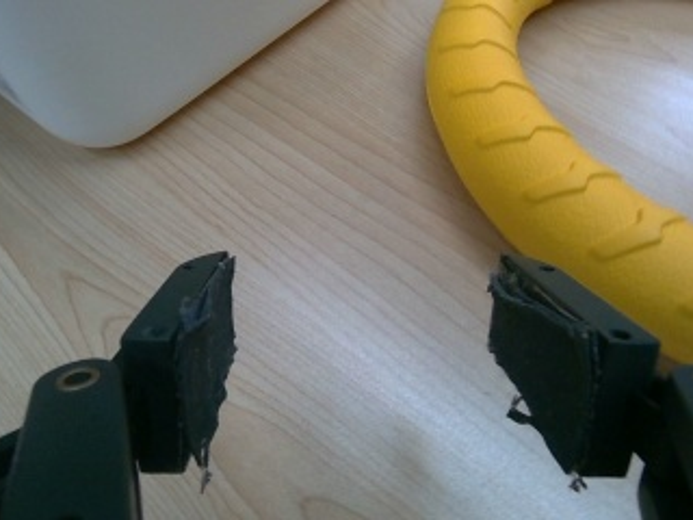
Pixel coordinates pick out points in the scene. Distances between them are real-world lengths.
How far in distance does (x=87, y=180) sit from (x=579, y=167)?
0.664 ft

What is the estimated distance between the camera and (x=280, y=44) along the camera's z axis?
10.13 inches

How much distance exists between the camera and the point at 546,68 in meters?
0.25

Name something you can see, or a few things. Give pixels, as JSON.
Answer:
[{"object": "ring", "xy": [581, 196]}]

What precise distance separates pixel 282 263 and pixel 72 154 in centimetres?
12.1

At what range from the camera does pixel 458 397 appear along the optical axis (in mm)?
164

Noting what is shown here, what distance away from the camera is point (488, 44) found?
0.633 feet

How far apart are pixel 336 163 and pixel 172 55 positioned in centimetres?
8.7

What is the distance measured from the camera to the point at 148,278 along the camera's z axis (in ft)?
0.60

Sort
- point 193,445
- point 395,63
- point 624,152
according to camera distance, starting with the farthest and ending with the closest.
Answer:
point 395,63 > point 624,152 > point 193,445

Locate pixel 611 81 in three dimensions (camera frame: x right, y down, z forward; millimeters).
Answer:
(133, -90, 243)

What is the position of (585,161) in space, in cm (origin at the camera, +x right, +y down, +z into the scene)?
(8.0, -3.3, 16.2)

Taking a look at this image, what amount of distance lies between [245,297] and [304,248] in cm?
3.1

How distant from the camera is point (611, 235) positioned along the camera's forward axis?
0.15 m

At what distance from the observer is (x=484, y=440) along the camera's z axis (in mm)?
157

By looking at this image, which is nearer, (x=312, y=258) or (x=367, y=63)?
(x=312, y=258)

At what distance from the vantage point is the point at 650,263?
146 millimetres

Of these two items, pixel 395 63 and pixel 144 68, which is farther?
pixel 395 63
